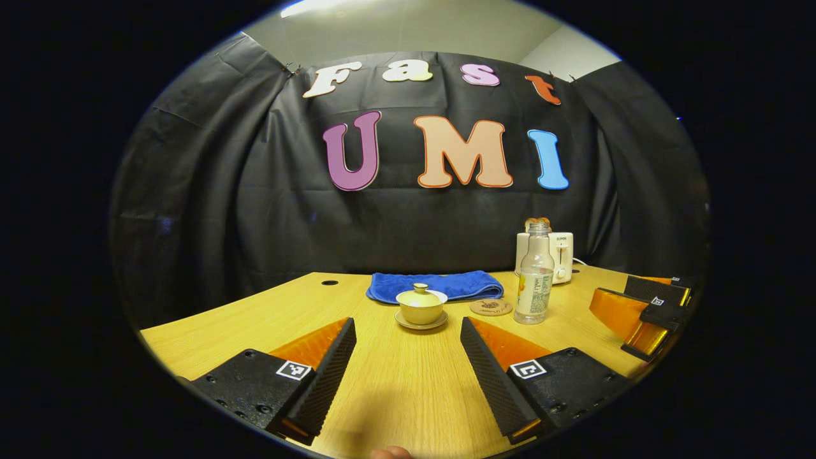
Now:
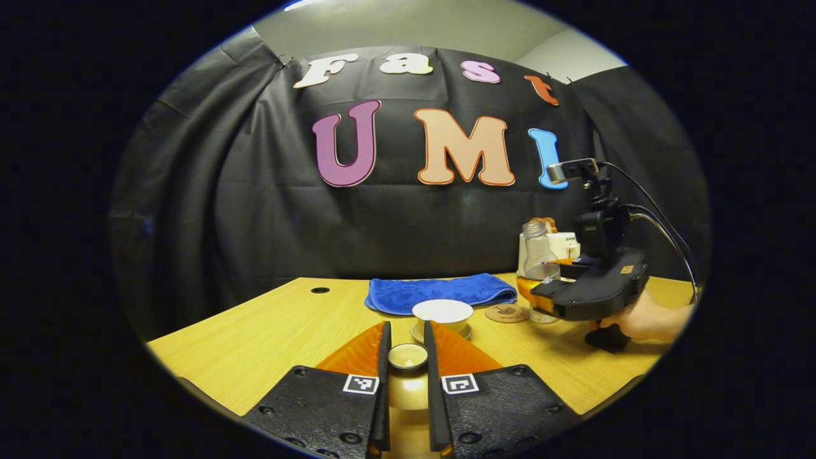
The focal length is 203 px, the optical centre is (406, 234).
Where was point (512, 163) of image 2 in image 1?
[510, 165]
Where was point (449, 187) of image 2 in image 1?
[448, 190]
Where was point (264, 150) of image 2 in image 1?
[279, 158]
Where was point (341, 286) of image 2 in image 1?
[349, 279]
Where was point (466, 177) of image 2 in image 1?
[464, 180]
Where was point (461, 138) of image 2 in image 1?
[458, 142]
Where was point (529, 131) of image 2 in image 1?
[528, 133]
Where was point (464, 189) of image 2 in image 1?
[462, 191]
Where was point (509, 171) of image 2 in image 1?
[506, 173]
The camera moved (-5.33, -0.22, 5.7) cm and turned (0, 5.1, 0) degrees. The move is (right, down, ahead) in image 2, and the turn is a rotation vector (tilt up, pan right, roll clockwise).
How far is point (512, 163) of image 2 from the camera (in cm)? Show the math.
Same point in image 1: (510, 165)
Lens distortion: too large to triangulate
Depth ~ 62.2 cm
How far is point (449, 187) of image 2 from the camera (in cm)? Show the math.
Same point in image 1: (448, 190)
Lens distortion: too large to triangulate
Depth ~ 61.7 cm
